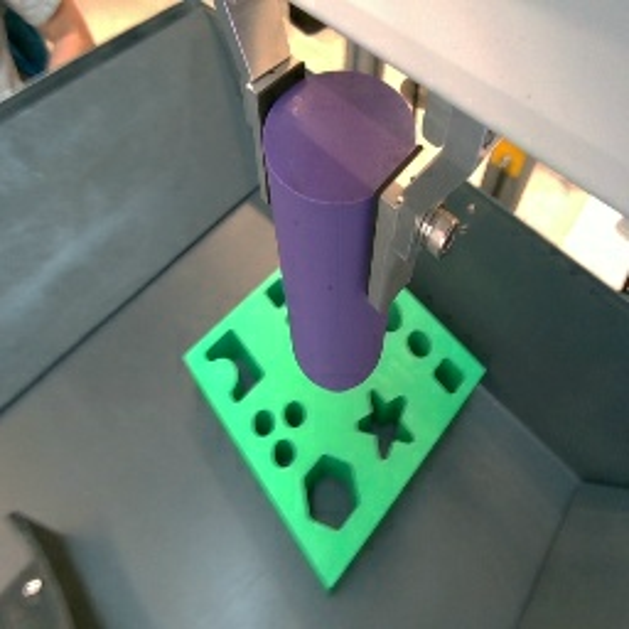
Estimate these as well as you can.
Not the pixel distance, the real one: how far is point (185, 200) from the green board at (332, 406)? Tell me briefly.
It comes to 12.7 in.
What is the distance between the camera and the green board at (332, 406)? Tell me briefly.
About 15.4 in from the camera.
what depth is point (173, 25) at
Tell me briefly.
Somewhere near 21.2 in.
